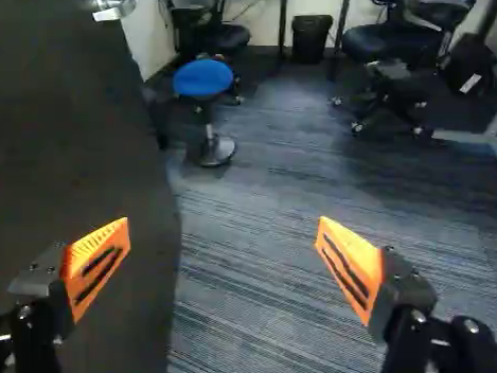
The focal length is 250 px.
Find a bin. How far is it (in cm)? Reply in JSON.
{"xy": [312, 36], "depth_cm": 238.2}
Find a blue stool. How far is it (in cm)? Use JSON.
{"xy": [202, 80], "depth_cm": 127.1}
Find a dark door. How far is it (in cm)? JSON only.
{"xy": [5, 114], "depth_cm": 30.8}
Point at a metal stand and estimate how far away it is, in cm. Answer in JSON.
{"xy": [493, 140], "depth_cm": 136.5}
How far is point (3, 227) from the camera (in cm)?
29.9
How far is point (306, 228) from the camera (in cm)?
120.0
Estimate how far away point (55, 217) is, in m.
0.388
